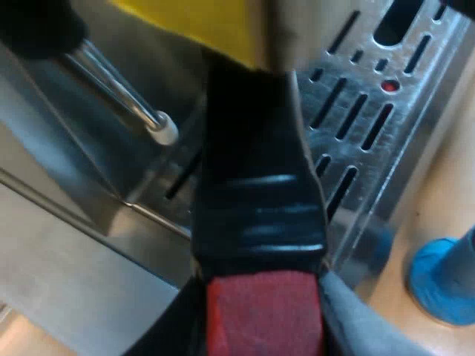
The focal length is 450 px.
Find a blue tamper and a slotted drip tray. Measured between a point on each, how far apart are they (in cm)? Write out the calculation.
Blue tamper: at (445, 282), depth ≈ 24.3 cm
Slotted drip tray: at (371, 111), depth ≈ 26.4 cm
Difference across the image ≈ 10.1 cm
Depth difference = 26.4 - 24.3 = 2.1 cm
Distance = √(difference across the image² + depth difference²) = √(10.1² + 2.1²) = 10.3 cm
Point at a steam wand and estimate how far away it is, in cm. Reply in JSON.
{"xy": [119, 93], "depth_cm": 19.5}
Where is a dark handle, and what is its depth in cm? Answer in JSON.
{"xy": [256, 170], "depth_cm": 9.2}
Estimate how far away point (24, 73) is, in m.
0.160
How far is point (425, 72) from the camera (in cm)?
27.5
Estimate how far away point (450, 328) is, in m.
0.257
